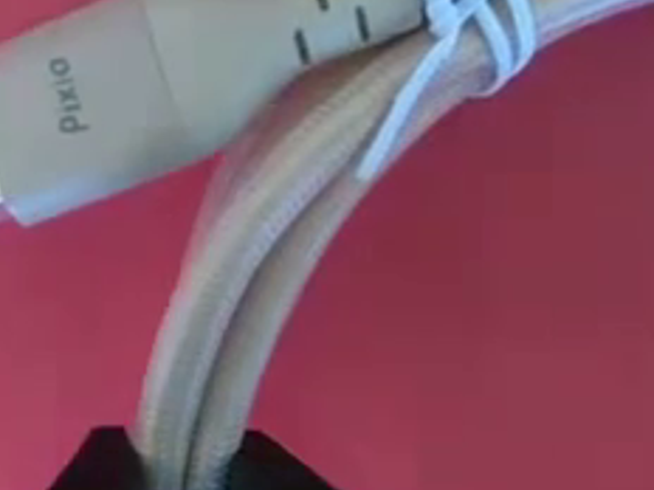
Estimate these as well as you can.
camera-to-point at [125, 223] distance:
13 cm
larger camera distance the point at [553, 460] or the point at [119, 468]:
The point at [553, 460]
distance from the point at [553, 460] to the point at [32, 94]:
9 cm
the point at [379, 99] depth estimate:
10 cm
